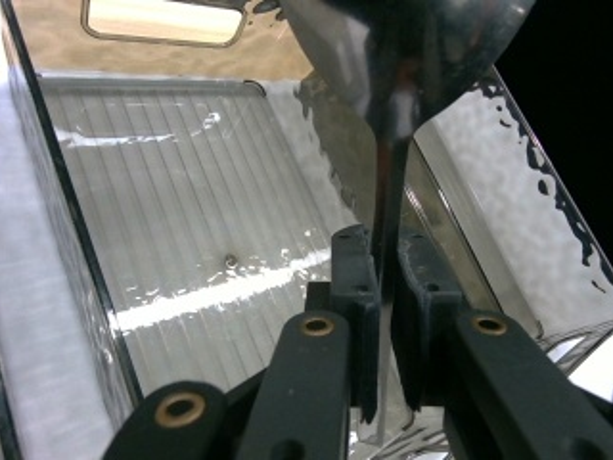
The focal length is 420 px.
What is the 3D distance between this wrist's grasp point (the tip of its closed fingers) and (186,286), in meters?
0.137

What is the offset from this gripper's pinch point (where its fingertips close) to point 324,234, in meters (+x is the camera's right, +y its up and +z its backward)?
(-0.007, 0.004, -0.166)

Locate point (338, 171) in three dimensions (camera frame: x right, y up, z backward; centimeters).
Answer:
(2.4, 4.2, -30.2)

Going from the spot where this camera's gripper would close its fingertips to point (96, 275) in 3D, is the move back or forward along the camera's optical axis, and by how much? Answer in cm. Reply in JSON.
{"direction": "forward", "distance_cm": 1.9}

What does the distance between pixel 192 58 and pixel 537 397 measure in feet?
0.891

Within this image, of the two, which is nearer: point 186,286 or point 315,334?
point 315,334

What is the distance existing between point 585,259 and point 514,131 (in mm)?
120

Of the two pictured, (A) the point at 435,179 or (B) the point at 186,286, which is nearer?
(B) the point at 186,286

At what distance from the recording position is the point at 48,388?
178mm

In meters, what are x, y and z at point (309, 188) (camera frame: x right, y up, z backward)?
(0.003, 0.028, -0.290)

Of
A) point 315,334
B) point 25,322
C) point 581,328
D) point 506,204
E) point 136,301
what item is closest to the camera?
point 315,334

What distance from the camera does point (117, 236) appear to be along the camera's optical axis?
8.54 inches

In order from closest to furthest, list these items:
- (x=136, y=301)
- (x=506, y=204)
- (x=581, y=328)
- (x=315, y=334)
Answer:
(x=315, y=334)
(x=136, y=301)
(x=581, y=328)
(x=506, y=204)

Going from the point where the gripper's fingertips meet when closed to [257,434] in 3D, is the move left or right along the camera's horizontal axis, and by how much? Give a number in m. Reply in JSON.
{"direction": "left", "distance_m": 0.025}

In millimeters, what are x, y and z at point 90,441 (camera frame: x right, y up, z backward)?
(-87, -86, -176)

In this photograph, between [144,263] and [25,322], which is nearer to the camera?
[25,322]

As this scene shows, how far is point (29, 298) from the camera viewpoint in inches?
7.43

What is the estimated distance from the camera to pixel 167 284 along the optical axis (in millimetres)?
217

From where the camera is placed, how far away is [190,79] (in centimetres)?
28.1

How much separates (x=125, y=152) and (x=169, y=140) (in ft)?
0.087

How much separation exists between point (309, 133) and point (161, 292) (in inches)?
6.23

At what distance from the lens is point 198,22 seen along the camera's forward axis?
244 mm

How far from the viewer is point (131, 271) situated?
0.697 feet

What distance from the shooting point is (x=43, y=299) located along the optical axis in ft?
0.625

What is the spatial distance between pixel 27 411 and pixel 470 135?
0.366 m

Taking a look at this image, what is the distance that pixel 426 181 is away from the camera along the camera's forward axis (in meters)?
0.355

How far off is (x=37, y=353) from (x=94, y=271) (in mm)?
79
